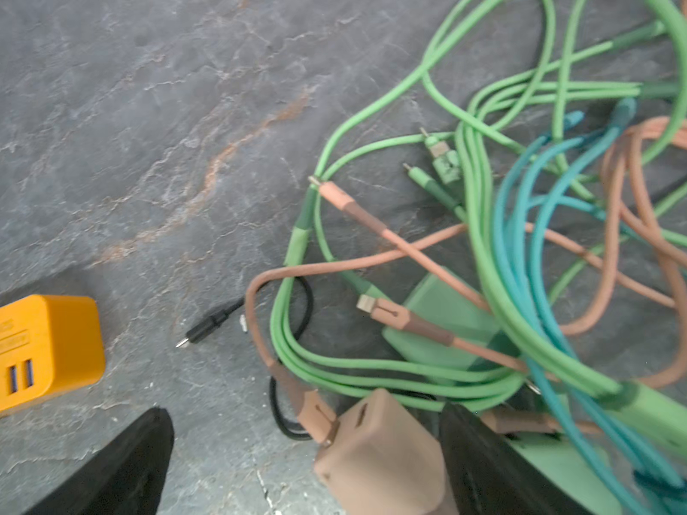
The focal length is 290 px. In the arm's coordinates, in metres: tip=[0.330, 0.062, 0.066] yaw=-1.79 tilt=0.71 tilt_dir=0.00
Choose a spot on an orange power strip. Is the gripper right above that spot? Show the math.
Orange power strip: pixel (35, 348)
Going straight down, the gripper lands at: (316, 394)
Error right in the picture ≈ -0.140 m
Error up in the picture ≈ 0.018 m
Picture right, in the arm's axes = (cos(yaw), sin(yaw)) = (cos(-1.79), sin(-1.79)) = (-0.217, -0.976)
Picture up, in the arm's axes = (-sin(yaw), cos(yaw)) = (0.976, -0.217)
Move = error right × picture right + error up × picture up = -0.140 × (-0.217, -0.976) + 0.018 × (0.976, -0.217) = (0.048, 0.133) m
Goal = tip + move = (0.330, 0.062) + (0.048, 0.133) = (0.378, 0.195) m
Distance to move = √(0.048² + 0.133²) = 0.141 m
Lined up (within 0.02 m)? 0.141 ≥ 0.02, so no
